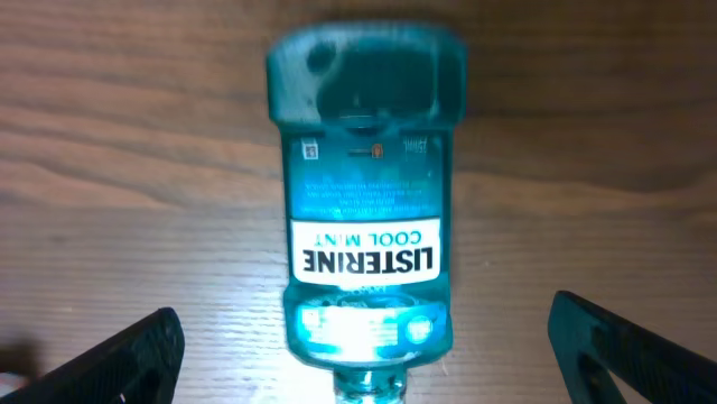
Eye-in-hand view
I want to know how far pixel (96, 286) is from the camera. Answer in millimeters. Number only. 180
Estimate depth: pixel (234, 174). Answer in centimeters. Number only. 17
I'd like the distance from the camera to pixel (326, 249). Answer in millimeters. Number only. 138
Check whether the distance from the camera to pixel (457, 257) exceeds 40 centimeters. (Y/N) N.
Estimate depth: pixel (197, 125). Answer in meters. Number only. 0.17
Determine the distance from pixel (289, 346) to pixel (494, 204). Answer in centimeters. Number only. 11
